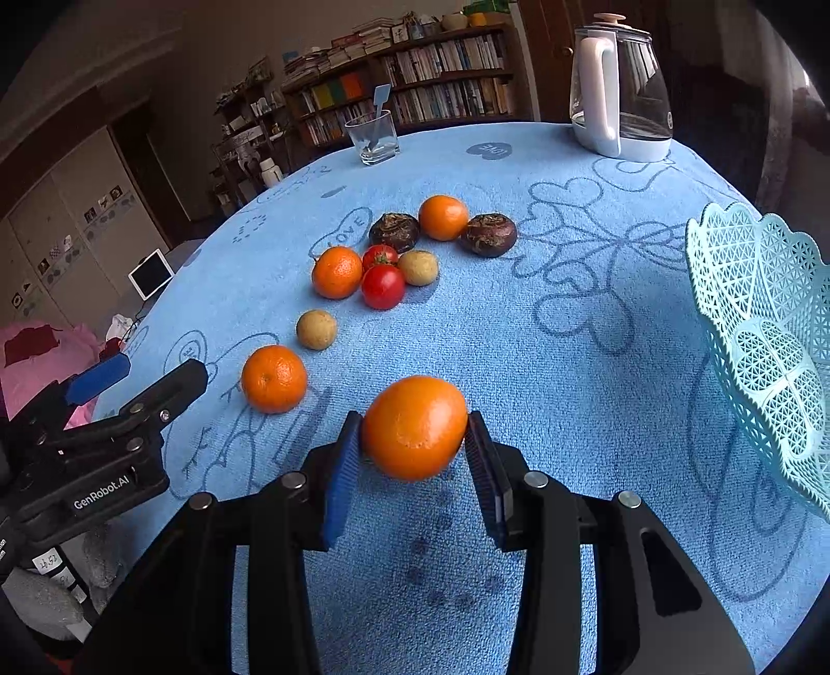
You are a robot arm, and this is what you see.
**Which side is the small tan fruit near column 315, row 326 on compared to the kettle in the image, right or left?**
left

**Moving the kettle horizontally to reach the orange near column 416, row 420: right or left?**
left

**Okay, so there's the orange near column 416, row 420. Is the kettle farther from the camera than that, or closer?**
farther

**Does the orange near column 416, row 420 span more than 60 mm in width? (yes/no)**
No

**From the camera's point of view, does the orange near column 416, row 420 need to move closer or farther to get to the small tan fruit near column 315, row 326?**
farther

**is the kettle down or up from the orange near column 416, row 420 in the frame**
up

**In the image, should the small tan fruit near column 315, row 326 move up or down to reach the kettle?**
up

